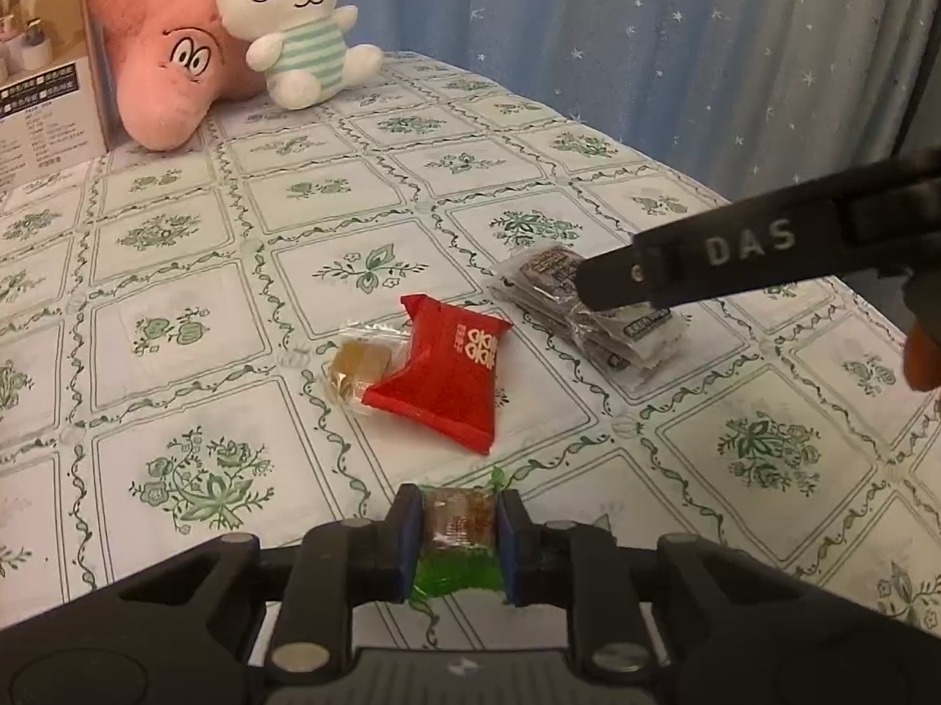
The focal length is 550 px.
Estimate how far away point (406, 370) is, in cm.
19.2
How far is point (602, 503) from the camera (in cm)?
17.9
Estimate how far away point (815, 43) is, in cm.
72.1
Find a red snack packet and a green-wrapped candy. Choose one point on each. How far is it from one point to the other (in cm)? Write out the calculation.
Red snack packet: pixel (451, 374), depth ≈ 19.3 cm
Green-wrapped candy: pixel (459, 541), depth ≈ 12.7 cm
Offset in the image plane ≈ 3.9 cm
Depth offset = 19.3 − 12.7 = 6.6 cm
Distance = √(offset in the image plane² + depth offset²) = √(3.9² + 6.6²) = 7.7 cm
